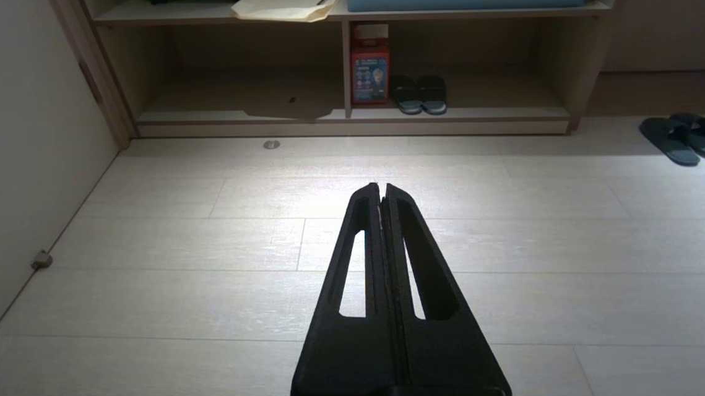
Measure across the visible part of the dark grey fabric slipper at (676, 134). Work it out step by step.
True size ~ 12.4 cm
Edges: (662, 151), (685, 125)
Size in pixels = sqrt((685 - 662)**2 + (151 - 125)**2) = 35 px
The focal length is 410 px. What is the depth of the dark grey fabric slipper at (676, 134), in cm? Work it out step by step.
Distance = focal length * true size / size in pixels = 410 * 12.4 / 35 = 145.3 cm
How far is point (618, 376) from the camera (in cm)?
79.5
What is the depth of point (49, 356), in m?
0.878
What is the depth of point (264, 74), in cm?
173.2
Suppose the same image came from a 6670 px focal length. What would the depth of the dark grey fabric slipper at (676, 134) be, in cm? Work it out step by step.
Distance = focal length * true size / size in pixels = 6670 * 12.4 / 35 = 2363.1 cm
